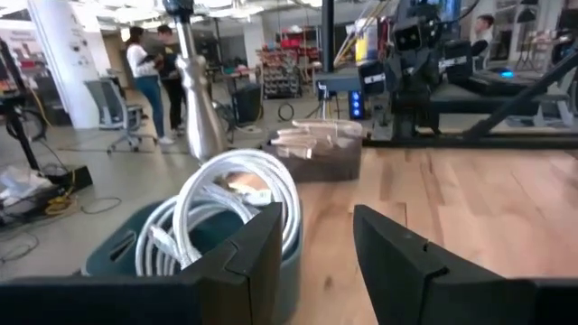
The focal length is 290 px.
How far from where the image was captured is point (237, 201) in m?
0.289

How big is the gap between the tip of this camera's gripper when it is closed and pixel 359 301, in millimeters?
181

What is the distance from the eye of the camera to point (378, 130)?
578mm

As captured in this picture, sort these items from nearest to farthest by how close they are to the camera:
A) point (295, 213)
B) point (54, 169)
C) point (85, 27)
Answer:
point (295, 213) < point (54, 169) < point (85, 27)

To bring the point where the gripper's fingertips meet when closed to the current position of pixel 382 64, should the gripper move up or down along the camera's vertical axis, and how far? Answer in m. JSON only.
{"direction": "up", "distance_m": 0.184}

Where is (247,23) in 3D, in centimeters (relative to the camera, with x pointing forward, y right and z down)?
(385.7, -57.9, -187.2)

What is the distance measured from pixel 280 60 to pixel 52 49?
2699 mm

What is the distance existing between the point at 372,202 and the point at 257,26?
402.1 centimetres

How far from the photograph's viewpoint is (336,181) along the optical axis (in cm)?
43.5

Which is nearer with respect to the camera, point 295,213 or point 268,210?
point 268,210

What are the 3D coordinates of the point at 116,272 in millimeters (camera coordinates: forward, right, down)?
(258, -156, 95)

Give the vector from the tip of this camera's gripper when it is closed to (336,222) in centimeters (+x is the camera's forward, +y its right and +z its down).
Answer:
(24.3, 4.4, 5.0)

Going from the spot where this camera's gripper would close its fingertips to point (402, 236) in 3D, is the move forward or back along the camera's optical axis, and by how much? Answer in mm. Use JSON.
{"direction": "back", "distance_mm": 32}

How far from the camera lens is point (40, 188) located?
2281 millimetres

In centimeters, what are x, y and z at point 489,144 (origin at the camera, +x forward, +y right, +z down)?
(46.7, 31.8, -3.3)

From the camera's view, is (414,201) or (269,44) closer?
(414,201)

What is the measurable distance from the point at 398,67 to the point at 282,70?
12.204 feet

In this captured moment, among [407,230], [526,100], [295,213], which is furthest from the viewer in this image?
[526,100]

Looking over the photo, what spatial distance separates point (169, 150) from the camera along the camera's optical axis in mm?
3046

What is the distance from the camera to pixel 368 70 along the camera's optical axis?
0.500 meters

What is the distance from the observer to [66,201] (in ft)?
7.724

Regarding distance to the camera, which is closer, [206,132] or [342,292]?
[342,292]

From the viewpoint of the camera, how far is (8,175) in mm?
2277

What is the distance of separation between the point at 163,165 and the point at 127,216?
2.506ft

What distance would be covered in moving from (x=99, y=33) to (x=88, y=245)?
292.9cm

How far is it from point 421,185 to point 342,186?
105 mm

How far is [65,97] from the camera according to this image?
3.570 m
